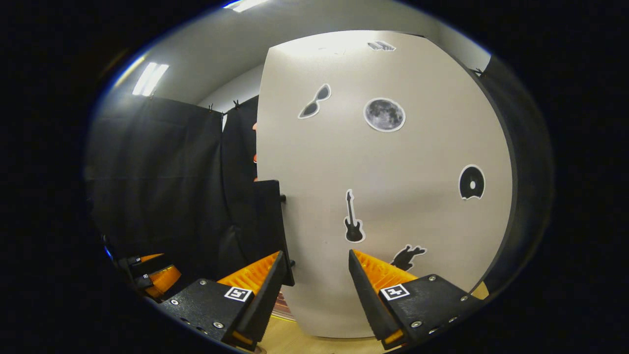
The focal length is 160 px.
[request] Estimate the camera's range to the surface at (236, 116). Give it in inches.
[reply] 39.5 inches.
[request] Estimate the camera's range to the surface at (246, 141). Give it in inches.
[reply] 37.5 inches.
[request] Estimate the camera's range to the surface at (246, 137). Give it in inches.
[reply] 37.8 inches.
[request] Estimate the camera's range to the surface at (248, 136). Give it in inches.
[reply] 37.9 inches.
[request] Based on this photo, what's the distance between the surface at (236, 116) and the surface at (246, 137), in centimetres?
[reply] 27.0 centimetres.
